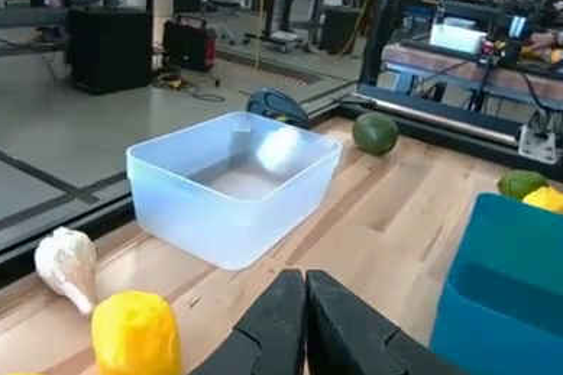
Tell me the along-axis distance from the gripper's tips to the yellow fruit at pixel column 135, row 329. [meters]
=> 0.108 m
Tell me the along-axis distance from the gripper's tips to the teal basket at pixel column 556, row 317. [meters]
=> 0.225 m
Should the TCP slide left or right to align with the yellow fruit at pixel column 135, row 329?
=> left
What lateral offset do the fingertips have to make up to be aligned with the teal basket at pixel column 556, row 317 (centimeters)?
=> 22.2 cm right
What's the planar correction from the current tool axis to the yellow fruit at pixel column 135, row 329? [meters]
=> 0.077 m left, 0.083 m down
